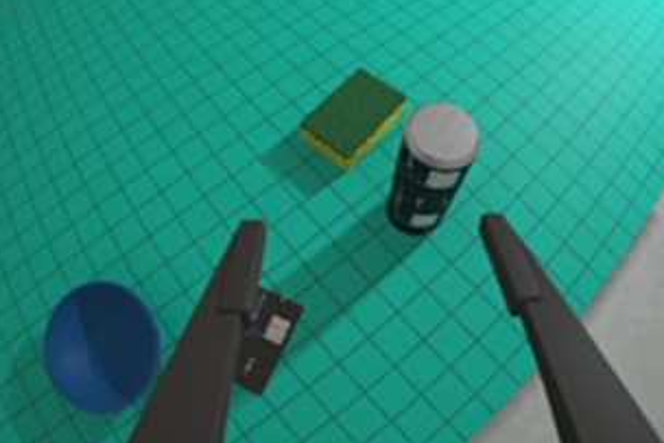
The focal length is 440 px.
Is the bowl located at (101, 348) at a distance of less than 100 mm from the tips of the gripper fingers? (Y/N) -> N
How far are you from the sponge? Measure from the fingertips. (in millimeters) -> 303 mm
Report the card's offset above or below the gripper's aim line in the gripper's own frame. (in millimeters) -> 225 mm down
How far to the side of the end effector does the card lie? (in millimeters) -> 67 mm left
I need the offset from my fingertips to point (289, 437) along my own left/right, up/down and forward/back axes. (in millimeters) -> 46 mm left, 266 mm down and 53 mm forward
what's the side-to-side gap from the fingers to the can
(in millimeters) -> 51 mm right
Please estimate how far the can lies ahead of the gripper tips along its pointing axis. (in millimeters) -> 141 mm
